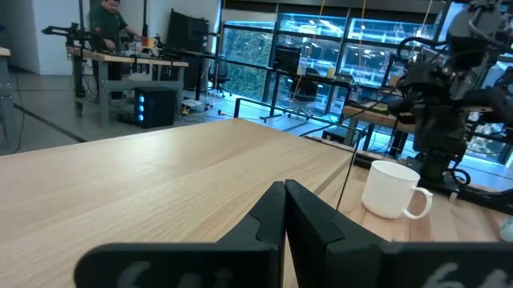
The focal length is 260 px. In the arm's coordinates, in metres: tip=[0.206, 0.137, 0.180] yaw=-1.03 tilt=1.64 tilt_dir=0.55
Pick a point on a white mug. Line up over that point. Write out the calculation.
White mug: at (393, 180)
Going straight down, the gripper lands at: (262, 287)
Gap right in the picture ≈ 0.252 m
Gap up in the picture ≈ 0.335 m
Picture right, in the arm's axes = (cos(yaw), sin(yaw)) = (cos(-1.03), sin(-1.03)) = (0.515, -0.857)
Picture up, in the arm's axes = (-sin(yaw), cos(yaw)) = (0.857, 0.515)
Move = gap right × picture right + gap up × picture up = 0.252 × (0.515, -0.857) + 0.335 × (0.857, 0.515) = (0.417, -0.043) m
Target = tip + move = (0.206, 0.137) + (0.417, -0.043) = (0.623, 0.094) m
Length of the move = √(0.417² + (-0.043)²) = 0.419 m
Already lined up (within 0.02 m)? 0.419 ≥ 0.02, so no
